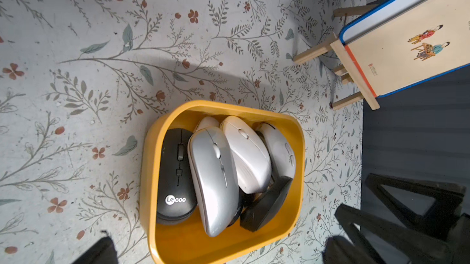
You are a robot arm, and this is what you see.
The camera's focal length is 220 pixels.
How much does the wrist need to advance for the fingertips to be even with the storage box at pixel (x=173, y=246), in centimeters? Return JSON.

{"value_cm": 9.7}

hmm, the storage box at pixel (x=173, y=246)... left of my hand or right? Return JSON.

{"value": "left"}

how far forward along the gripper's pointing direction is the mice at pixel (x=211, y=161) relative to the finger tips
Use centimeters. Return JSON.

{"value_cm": 11.6}

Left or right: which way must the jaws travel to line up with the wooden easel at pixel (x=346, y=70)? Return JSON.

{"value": "right"}

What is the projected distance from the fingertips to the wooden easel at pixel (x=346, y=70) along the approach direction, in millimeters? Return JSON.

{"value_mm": 359}

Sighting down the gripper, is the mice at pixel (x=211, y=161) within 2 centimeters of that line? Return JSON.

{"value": false}

